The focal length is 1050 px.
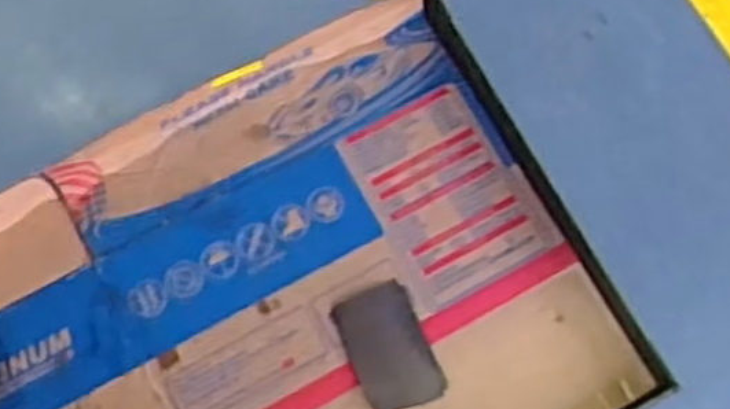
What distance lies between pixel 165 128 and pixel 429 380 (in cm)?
34.4

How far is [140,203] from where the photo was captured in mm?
998

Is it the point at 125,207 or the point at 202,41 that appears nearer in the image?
the point at 125,207

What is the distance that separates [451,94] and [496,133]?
59 millimetres

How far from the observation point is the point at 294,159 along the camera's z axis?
1.019m

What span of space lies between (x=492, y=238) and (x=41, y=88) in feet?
4.153

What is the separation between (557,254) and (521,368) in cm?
11.5

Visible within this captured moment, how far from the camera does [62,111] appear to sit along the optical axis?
2.006m

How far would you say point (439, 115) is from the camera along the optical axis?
3.346 feet

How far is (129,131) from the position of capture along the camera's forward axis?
1010 millimetres

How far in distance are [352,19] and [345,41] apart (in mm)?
23

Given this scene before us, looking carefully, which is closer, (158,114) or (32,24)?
(158,114)

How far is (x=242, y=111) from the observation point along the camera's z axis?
1026mm

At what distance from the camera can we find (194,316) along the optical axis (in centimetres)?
96.5

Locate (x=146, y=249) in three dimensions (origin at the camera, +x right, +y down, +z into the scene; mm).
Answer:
(-205, 42, 989)

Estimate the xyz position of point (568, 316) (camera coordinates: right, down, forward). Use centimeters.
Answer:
(18.8, 10.4, 97.1)

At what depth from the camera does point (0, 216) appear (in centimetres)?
98.9

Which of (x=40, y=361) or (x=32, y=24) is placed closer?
(x=40, y=361)

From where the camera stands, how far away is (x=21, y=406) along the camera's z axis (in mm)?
953

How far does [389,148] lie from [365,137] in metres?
0.027

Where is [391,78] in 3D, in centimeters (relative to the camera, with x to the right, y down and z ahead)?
(2.6, -12.4, 103.1)
